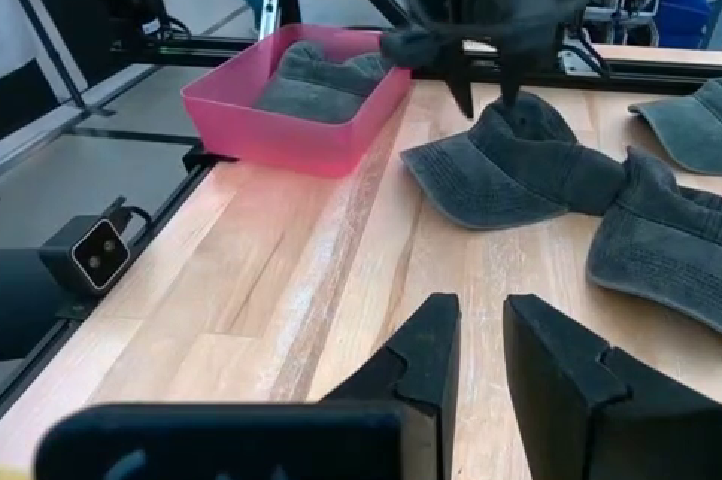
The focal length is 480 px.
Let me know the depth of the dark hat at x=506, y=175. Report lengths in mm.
Roughly 457 millimetres.
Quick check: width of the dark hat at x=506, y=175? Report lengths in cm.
Roughly 14.1 centimetres.
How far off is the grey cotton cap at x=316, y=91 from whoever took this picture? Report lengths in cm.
Roughly 59.1 centimetres.
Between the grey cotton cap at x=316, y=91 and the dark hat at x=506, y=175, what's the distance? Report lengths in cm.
Roughly 27.6 centimetres.
